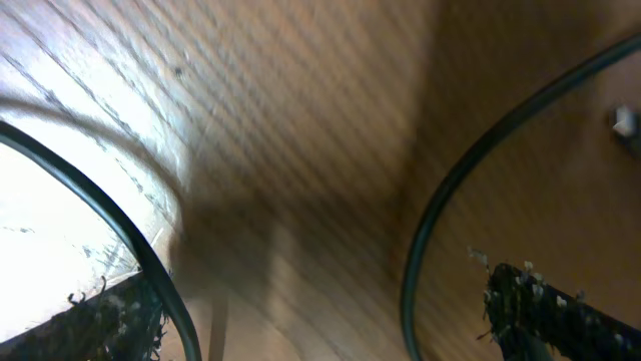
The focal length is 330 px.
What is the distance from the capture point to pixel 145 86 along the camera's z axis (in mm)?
86

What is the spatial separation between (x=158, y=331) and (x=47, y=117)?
6.7cm

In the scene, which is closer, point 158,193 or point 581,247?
point 158,193

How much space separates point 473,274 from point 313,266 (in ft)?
0.204

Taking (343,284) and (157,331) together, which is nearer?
(157,331)

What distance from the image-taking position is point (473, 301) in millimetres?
128

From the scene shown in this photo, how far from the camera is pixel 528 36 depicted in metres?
0.098

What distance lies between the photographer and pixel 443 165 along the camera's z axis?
0.350 ft

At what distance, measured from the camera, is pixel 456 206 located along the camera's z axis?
0.369 ft

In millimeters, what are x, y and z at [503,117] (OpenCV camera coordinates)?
(60, -20, 105)

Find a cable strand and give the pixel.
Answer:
(421,226)

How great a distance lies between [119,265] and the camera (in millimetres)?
100

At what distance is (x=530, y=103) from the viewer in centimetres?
10.4

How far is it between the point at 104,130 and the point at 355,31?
7.4cm

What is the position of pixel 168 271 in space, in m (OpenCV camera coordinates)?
(-0.048, 0.030, 0.104)

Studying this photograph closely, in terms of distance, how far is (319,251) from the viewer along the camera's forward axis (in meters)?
0.110

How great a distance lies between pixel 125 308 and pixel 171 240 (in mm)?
25
